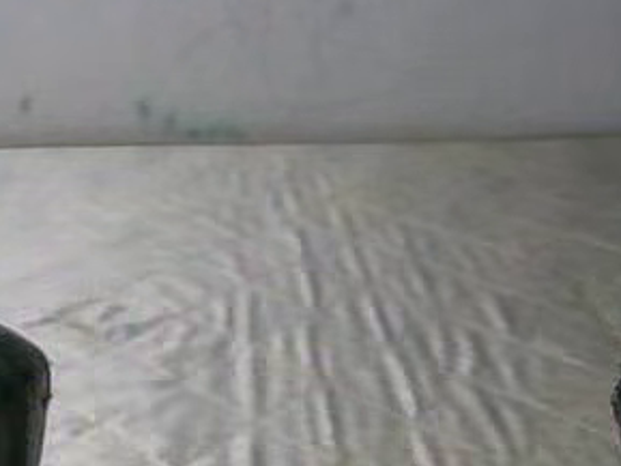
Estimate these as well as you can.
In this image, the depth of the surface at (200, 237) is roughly 108.9 centimetres.
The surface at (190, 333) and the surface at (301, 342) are 11.4 centimetres apart.
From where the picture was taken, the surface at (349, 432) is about 74.2 centimetres away.
